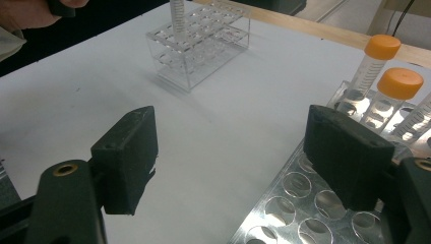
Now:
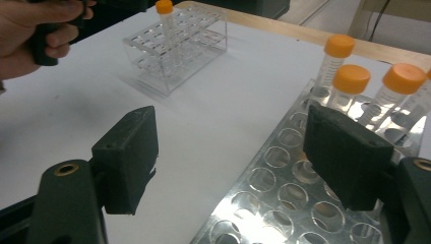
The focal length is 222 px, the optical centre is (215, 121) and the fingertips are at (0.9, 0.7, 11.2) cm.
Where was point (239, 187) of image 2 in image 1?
[273, 192]
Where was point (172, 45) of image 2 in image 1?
[195, 41]
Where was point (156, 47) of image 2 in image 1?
[179, 42]
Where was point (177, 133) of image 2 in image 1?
[198, 131]
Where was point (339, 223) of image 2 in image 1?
[376, 234]
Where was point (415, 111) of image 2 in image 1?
out of view
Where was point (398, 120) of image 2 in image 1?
out of view
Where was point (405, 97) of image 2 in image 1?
out of view
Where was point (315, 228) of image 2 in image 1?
[356, 239]
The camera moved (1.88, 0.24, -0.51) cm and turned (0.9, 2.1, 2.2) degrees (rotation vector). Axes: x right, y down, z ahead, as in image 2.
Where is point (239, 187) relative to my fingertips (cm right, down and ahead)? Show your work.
Match in image 1: (273, 192)
Lens distortion: small
With the camera's turn undone = (273, 192) rotated by (-0.9, -2.1, -2.2) degrees = (267, 193)
Shift in x = 267 − 239 = 28 px
Pixels from centre = 267 − 215 = 52 px
Depth = (focal length × move right − pixels from centre × move ahead) / shift = (222 × 1.88 − 52 × (-0.51)) / 28 = (417.36 − (-26.52)) / 28 = 443.88 / 28 = 15.9 cm
Right of the camera = (x − centre x) × depth / focal length = (239 − 215) × 15.9 / 222 = 1.7 cm
Down from the camera = (y − centre y) × depth / focal length = (187 − 121) × 15.9 / 222 = 4.7 cm
From the fingertips = (right, down, depth) − fingertips = (1.7, 4.7, 15.9) − (0.9, 0.7, 11.2) = (0.8, 4.0, 4.7) cm
Between the fingers? no
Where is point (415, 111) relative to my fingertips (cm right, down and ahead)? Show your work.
Match in image 1: out of view, so can't triangulate
Depth by eye ≈ 17.9 cm
Right of the camera ≈ 16.3 cm
Down from the camera ≈ -0.8 cm
From the fingertips = (right, down, depth) − fingertips = (16.3, -0.8, 17.9) − (0.9, 0.7, 11.2) = (15.4, -1.5, 6.7) cm
Between the fingers? no
